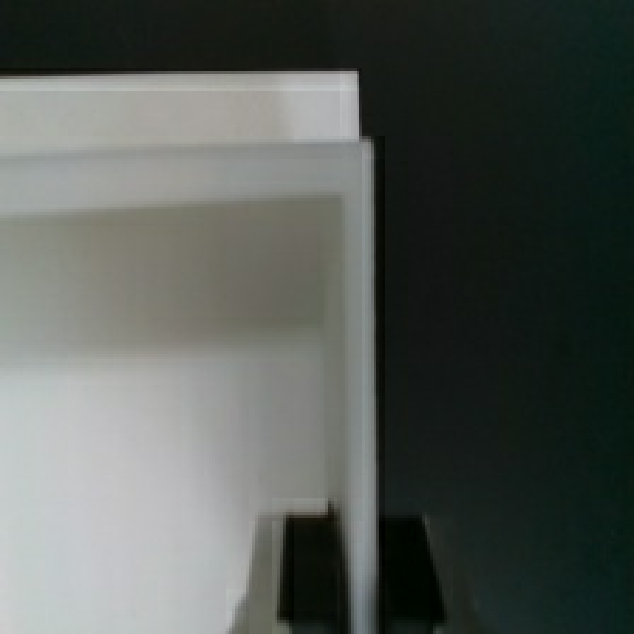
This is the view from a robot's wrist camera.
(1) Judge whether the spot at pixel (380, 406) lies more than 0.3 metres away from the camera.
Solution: no
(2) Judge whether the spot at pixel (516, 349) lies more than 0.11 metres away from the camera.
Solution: yes
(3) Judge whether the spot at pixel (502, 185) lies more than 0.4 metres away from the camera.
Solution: no
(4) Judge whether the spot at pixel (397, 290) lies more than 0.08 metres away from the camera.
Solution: yes
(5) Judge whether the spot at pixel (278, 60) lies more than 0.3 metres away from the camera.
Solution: no
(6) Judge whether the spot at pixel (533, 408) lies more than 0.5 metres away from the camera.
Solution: no
